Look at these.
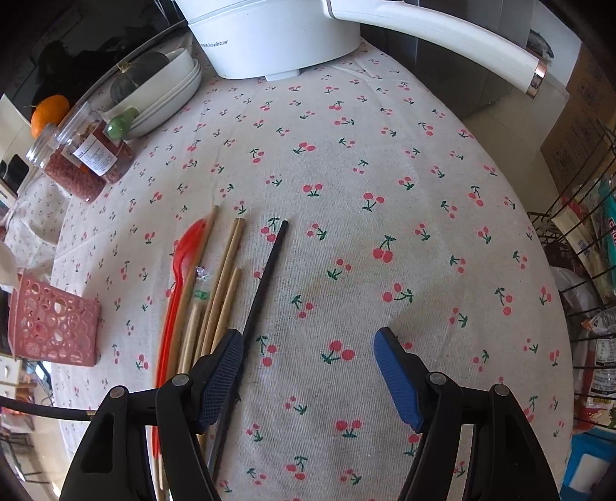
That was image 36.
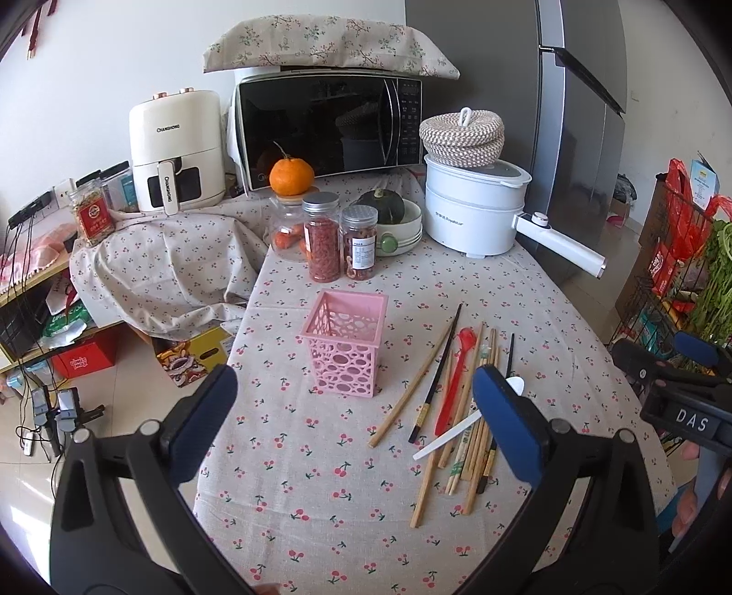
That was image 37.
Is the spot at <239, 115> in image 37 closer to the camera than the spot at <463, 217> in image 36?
no
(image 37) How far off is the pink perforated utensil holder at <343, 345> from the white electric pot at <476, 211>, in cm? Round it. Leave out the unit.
37
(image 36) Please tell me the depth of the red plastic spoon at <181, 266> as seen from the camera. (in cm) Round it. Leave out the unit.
16
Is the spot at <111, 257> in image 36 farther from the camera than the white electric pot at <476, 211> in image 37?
no
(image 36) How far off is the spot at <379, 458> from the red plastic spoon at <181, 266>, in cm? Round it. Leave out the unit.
18
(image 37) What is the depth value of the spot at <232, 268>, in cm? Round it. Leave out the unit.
62
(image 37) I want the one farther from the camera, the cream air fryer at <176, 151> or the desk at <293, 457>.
cream air fryer
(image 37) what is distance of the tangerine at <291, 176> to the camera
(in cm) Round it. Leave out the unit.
46
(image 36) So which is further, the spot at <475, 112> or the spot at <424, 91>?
spot at <475, 112>
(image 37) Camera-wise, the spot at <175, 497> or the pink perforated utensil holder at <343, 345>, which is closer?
spot at <175, 497>
